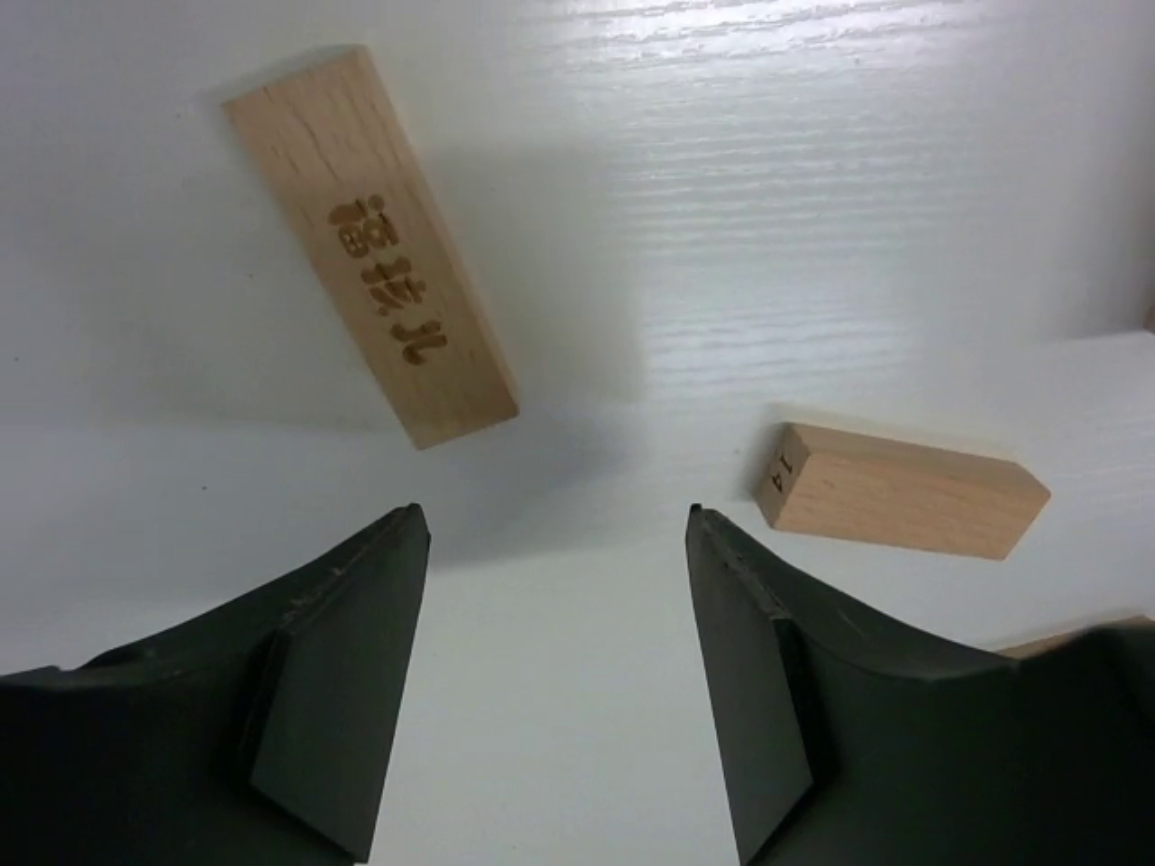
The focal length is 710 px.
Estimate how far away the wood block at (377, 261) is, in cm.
13.5
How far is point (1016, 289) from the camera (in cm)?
16.8
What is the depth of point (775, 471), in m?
0.185
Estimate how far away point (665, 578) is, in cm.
20.5
